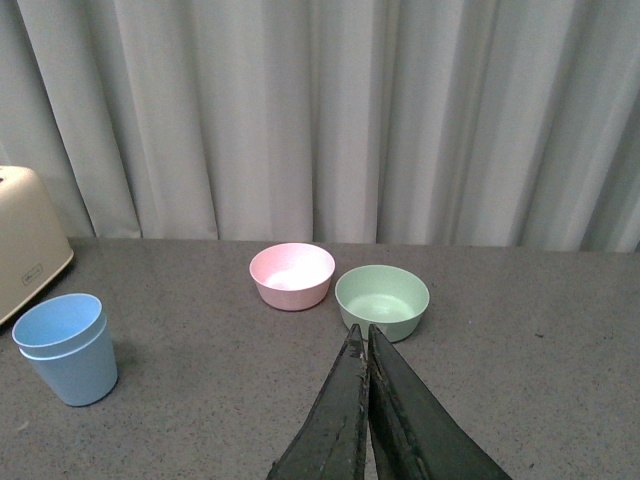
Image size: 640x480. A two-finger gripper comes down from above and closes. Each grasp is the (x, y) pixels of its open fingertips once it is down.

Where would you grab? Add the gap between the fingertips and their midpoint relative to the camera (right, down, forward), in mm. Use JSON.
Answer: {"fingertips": [[15, 361], [114, 321]], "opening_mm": 90, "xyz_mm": [-255, 96, 398]}

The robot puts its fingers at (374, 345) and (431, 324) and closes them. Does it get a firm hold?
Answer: No

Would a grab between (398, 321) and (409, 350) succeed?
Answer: Yes

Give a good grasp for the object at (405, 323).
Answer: [[366, 337], [433, 336]]

